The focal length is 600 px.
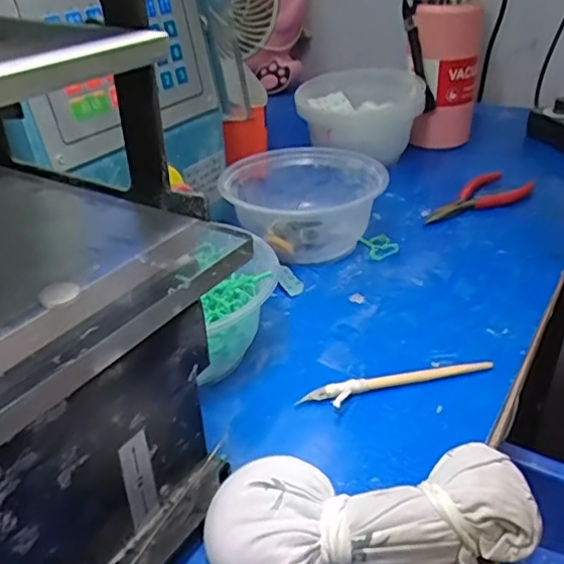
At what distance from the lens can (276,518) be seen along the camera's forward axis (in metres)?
0.244

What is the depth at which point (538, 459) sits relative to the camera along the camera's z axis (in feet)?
1.260

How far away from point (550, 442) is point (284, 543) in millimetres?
845

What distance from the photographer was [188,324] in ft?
0.813

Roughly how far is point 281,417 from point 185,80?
0.853ft

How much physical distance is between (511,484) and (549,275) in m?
0.255

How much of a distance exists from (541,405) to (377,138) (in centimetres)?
54.5

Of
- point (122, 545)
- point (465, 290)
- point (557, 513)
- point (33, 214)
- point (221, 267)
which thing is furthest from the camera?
point (465, 290)

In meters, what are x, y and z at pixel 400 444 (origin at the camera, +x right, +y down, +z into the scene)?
(0.063, 0.087, 0.320)

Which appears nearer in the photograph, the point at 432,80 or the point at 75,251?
the point at 75,251

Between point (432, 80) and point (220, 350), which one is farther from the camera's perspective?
point (432, 80)

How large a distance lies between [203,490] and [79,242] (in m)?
0.138

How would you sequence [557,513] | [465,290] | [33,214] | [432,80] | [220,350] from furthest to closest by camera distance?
[432,80]
[465,290]
[557,513]
[220,350]
[33,214]

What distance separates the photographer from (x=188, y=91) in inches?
17.70

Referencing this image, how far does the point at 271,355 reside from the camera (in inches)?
15.41

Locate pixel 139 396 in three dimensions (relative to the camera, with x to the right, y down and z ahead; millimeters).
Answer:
(-56, 45, 235)

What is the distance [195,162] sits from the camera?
471 millimetres

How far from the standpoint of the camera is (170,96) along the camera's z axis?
437mm

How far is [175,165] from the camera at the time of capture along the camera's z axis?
1.496 feet

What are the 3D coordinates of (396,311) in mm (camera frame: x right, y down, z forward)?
(81, 21, 424)

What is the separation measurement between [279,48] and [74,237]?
2.369ft

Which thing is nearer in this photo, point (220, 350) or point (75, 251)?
point (75, 251)

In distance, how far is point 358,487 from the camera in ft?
0.980
